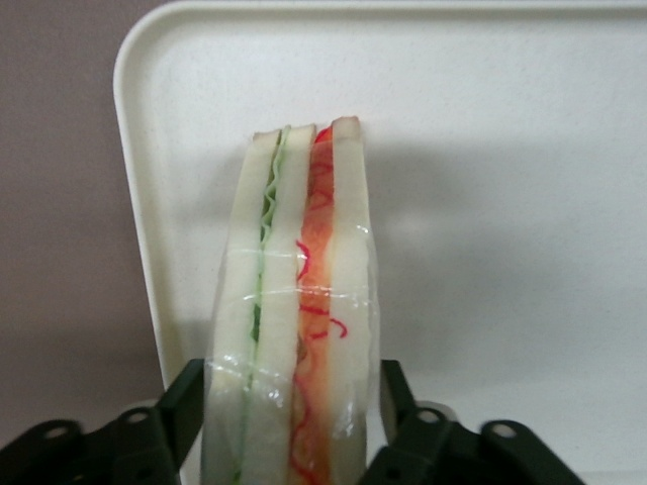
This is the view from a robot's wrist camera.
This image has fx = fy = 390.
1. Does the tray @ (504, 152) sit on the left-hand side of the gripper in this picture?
No.
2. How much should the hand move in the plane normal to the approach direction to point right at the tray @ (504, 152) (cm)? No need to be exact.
9 to the right, 9 up
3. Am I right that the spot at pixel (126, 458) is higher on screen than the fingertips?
No.
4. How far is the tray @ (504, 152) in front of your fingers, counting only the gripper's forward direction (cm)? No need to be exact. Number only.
3
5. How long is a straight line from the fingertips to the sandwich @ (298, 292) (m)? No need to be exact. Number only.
0.06
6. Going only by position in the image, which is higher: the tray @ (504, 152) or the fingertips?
The tray @ (504, 152).
